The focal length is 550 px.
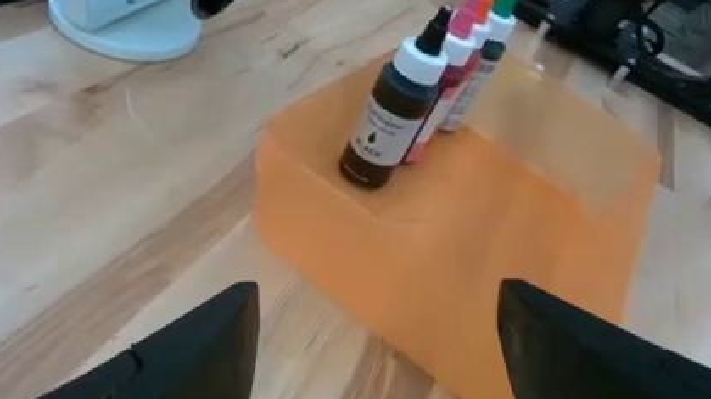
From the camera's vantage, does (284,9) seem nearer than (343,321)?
No

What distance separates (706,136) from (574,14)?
21.7 cm

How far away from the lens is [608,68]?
2.319 ft

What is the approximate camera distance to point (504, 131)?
1.545ft

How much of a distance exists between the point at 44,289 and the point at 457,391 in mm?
205

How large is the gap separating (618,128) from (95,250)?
14.75 inches

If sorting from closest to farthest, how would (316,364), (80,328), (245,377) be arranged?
(245,377), (80,328), (316,364)

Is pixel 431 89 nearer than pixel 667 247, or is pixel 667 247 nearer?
pixel 431 89

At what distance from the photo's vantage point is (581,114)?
43.7cm

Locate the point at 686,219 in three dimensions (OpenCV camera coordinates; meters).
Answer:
(0.300, 0.019, 0.509)

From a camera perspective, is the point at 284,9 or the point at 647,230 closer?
the point at 647,230

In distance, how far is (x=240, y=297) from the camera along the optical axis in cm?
9.5

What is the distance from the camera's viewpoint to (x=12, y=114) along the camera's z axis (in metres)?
0.307

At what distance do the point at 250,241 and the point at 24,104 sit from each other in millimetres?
159

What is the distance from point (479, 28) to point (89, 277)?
0.280 m

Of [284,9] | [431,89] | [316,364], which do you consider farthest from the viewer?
[284,9]

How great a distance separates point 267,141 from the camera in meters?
0.261

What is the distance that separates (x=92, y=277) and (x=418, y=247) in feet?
0.629

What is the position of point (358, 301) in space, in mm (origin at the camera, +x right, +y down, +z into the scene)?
(1, 53, 287)

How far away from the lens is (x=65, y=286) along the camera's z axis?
249 mm

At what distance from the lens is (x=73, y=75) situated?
0.347m

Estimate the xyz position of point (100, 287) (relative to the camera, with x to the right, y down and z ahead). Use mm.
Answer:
(-121, 42, 255)

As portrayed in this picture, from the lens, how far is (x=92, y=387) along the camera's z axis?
2.47 inches
